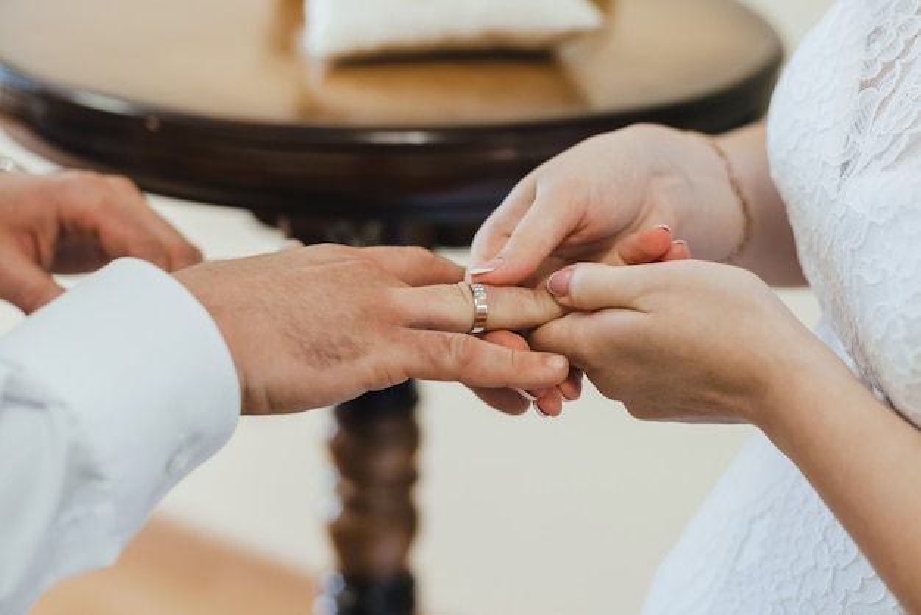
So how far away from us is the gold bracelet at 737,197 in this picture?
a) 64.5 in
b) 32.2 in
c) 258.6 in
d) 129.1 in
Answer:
b
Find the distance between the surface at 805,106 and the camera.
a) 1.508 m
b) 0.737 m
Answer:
b
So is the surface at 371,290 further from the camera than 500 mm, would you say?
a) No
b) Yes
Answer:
b
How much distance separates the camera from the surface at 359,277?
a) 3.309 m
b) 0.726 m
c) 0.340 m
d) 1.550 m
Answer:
b
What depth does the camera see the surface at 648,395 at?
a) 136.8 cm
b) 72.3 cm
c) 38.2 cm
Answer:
b
